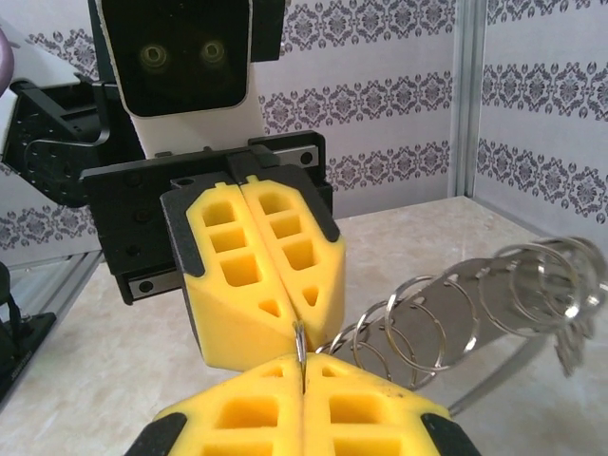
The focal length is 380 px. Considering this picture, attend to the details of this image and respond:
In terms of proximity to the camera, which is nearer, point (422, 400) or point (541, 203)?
point (422, 400)

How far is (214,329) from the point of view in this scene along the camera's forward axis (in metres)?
0.105

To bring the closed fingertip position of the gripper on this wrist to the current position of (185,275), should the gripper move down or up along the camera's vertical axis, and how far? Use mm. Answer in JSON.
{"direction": "up", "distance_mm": 23}

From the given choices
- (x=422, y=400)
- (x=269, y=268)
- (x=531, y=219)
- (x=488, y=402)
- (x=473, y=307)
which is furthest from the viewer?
(x=531, y=219)

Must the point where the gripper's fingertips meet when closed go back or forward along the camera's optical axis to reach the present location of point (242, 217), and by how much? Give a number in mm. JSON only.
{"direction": "forward", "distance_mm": 27}

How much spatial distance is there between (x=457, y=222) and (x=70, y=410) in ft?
1.966

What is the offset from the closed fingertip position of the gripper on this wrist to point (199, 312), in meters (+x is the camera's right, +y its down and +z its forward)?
(-0.030, -0.013, 0.011)

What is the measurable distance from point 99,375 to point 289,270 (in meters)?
0.396

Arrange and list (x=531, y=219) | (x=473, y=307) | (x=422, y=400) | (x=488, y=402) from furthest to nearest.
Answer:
1. (x=531, y=219)
2. (x=488, y=402)
3. (x=473, y=307)
4. (x=422, y=400)

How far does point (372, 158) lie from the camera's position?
29.63 inches

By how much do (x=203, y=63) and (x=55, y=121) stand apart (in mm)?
141

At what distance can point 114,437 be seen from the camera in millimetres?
331

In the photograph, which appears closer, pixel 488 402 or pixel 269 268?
pixel 269 268

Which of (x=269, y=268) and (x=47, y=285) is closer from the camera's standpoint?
(x=269, y=268)

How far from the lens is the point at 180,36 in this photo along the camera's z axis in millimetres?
118

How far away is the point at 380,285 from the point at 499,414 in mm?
218

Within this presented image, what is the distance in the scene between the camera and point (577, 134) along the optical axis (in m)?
0.521

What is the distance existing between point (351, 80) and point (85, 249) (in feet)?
1.964

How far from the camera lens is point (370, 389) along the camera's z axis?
0.072 metres

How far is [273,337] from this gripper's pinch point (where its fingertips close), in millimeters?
12

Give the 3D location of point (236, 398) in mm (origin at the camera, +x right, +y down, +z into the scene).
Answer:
(-13, 31, 70)

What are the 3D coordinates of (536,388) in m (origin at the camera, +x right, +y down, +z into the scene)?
(0.205, 0.138, 0.326)

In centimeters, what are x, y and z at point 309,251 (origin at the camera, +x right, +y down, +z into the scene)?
(0.2, 0.6, 11.9)

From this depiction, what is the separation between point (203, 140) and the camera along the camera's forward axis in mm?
153

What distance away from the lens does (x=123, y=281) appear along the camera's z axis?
15.7 centimetres

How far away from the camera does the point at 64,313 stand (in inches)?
20.89

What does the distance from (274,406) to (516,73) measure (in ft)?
2.332
